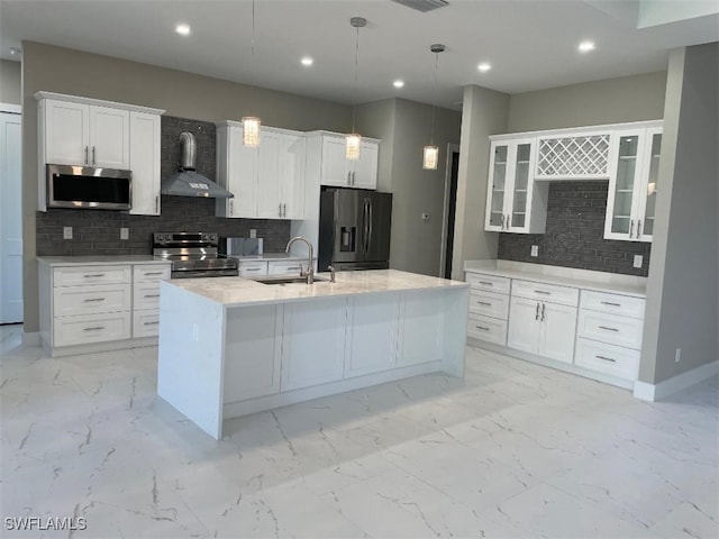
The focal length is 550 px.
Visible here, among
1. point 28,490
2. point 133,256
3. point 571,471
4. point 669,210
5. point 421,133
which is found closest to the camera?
point 28,490

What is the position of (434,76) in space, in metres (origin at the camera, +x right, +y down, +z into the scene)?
(0.78, -2.02, 5.75)

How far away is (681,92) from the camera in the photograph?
4.39 metres

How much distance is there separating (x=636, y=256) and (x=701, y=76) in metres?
1.67

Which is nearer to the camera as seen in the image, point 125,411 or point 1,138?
point 125,411

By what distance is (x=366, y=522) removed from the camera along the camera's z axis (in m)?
2.59

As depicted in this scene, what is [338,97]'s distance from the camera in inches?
275

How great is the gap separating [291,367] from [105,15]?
309 cm

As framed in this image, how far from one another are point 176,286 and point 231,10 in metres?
2.09

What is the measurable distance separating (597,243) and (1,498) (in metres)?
5.29

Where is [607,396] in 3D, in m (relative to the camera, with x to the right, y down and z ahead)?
(2.09, 1.08, 4.63)

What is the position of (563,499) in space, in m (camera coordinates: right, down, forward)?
(1.08, 1.22, 2.90)

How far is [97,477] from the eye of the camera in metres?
2.86

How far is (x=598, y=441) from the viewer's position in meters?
3.68

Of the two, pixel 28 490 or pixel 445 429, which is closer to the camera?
pixel 28 490

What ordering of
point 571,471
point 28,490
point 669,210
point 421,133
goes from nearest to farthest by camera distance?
point 28,490 < point 571,471 < point 669,210 < point 421,133

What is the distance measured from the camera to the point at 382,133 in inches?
275

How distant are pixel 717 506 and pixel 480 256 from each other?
3.75 metres

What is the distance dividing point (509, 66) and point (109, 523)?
16.0 feet

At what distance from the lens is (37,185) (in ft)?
17.0

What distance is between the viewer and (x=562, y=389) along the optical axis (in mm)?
4785

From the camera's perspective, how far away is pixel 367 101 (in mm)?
7176

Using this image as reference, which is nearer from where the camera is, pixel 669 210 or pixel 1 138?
pixel 669 210
